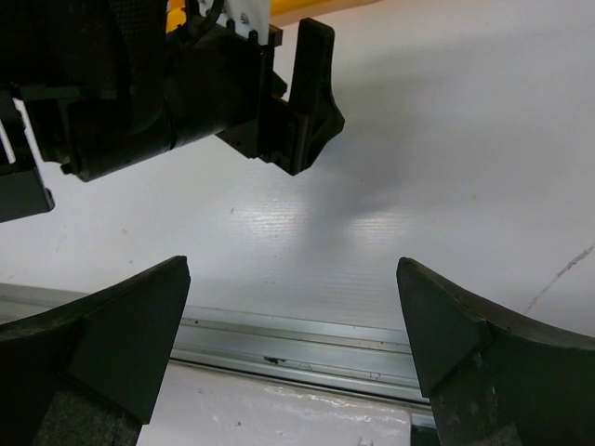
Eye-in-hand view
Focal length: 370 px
> which one closer to camera, the spot at (458, 121) or the spot at (341, 45)?
spot at (458, 121)
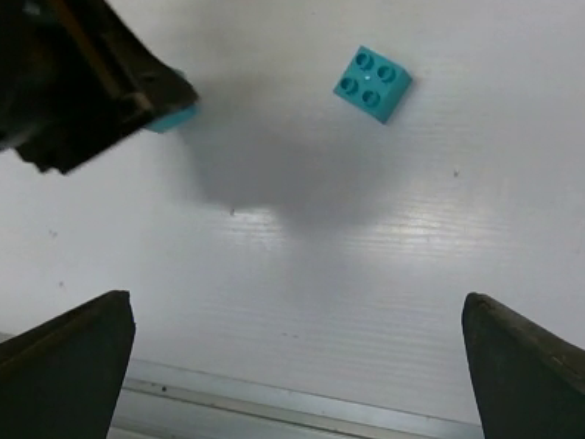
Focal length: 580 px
> which one closer to camera, the spot at (261, 257) or the spot at (489, 105)?
spot at (489, 105)
